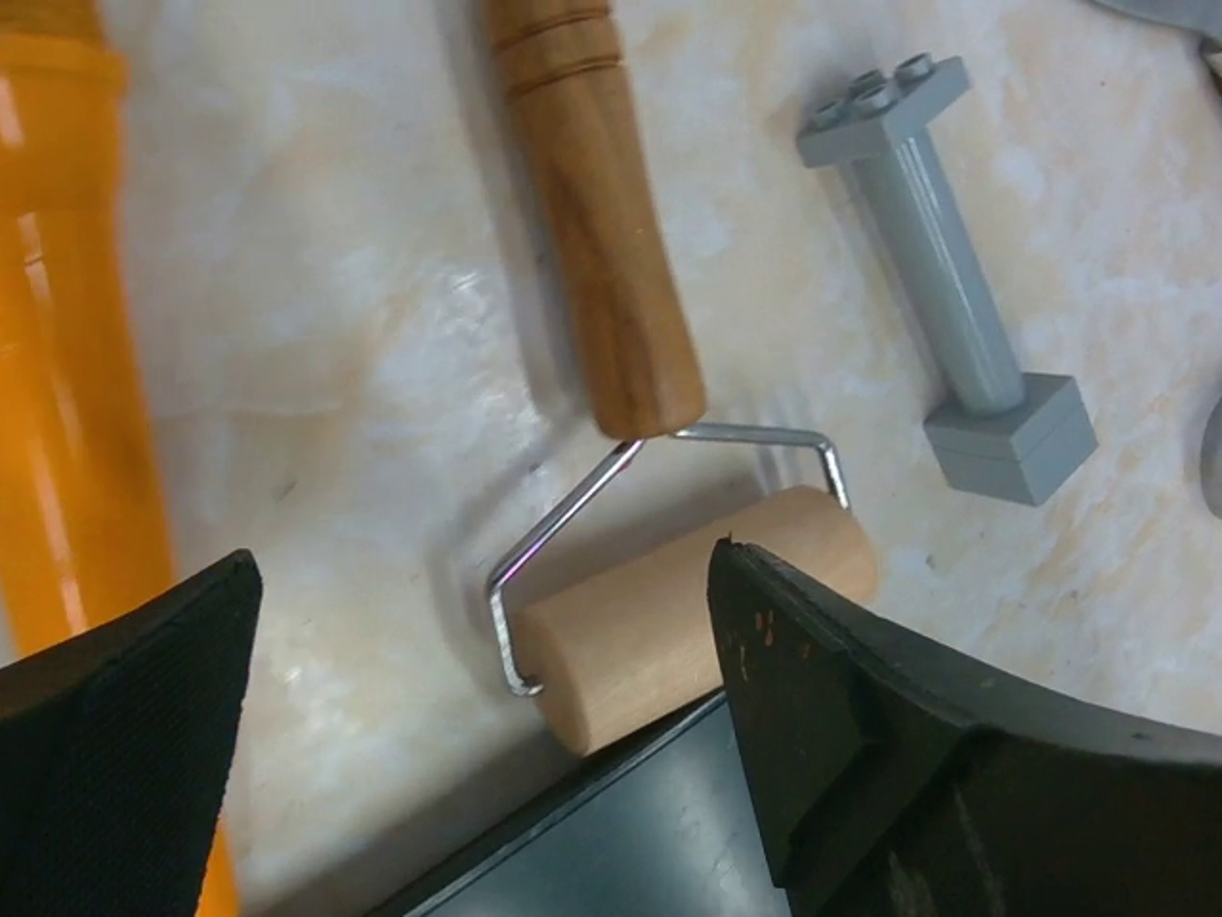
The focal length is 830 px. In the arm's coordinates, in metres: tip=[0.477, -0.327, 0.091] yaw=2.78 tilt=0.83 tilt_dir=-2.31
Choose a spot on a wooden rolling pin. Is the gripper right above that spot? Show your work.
Wooden rolling pin: pixel (558, 48)
Spot straight below the gripper: (400, 507)
Offset right in the image ≈ 0.028 m
Offset up in the image ≈ 0.105 m
Image right, in the arm's axes = (cos(yaw), sin(yaw)) = (cos(2.78), sin(2.78)) = (-0.935, 0.354)
Image up, in the arm's axes = (-sin(yaw), cos(yaw)) = (-0.354, -0.935)
Move = offset right × image right + offset up × image up = 0.028 × (-0.935, 0.354) + 0.105 × (-0.354, -0.935) = (-0.063, -0.088) m
Goal = tip + move = (0.477, -0.327) + (-0.063, -0.088) = (0.414, -0.415) m
Distance to move = √((-0.063)² + (-0.088)²) = 0.108 m
Lined up (within 0.02 m)? 0.108 ≥ 0.02, so no
